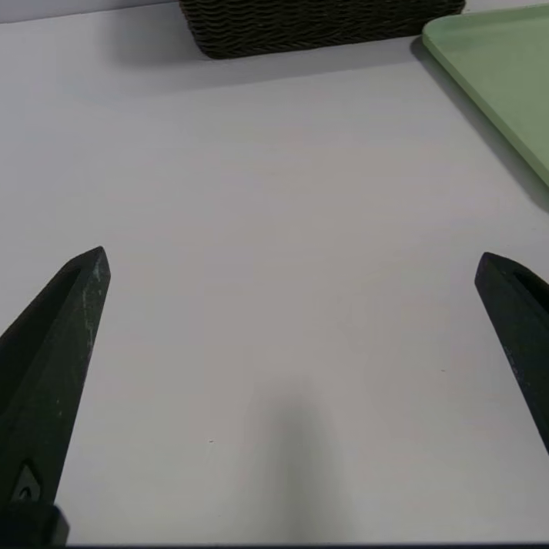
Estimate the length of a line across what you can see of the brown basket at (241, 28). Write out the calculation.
True size ≈ 20.3 cm
Opposite edges: (190, 29), (421, 29)
Apparent size = 421 − 190 = 231 px
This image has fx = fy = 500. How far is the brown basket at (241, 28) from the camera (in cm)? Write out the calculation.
Distance = focal length × true size ÷ apparent size = 500 × 20.3 ÷ 231 = 43.9 cm
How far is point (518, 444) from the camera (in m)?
0.189
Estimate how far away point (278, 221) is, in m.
0.287
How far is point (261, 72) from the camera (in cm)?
41.5
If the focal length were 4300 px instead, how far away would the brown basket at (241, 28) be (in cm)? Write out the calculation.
Distance = focal length × true size ÷ apparent size = 4300 × 20.3 ÷ 231 = 377.9 cm
